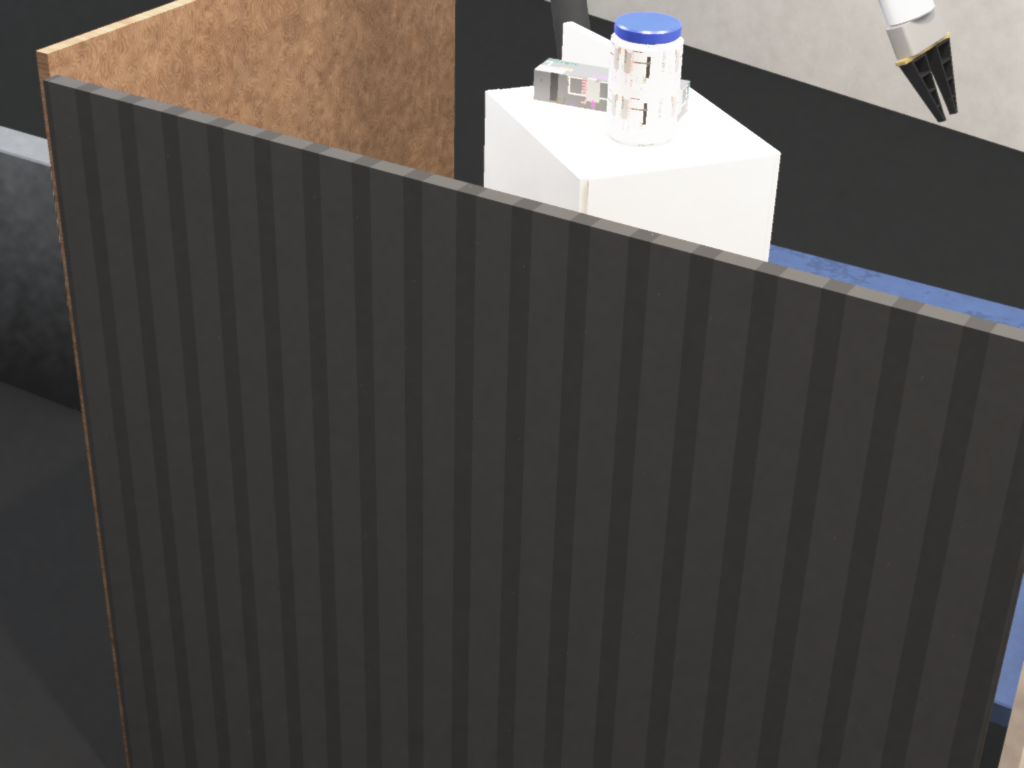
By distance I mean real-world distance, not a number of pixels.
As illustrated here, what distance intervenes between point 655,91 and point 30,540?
202.4 centimetres

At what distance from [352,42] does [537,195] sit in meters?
0.85

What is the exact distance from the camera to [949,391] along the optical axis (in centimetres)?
123.7

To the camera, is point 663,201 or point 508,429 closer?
point 508,429

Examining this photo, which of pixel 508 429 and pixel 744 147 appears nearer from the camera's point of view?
pixel 508 429

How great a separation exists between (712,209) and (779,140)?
12.096 ft

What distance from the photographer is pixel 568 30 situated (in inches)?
86.70

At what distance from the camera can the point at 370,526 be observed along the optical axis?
165.0 centimetres

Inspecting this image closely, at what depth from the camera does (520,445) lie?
4.901ft

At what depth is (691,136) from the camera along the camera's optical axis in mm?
1848

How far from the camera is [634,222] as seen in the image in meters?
1.78

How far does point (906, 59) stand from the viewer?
2288mm

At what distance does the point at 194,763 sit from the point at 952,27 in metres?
4.21

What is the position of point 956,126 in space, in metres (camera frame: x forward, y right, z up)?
(5.498, 1.528, 0.885)

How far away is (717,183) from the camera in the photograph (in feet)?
5.88

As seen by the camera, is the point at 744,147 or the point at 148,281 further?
the point at 744,147

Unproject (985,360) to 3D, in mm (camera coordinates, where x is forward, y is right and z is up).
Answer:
(1210, 358, 18)

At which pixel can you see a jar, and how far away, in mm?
(644, 79), 1772 mm
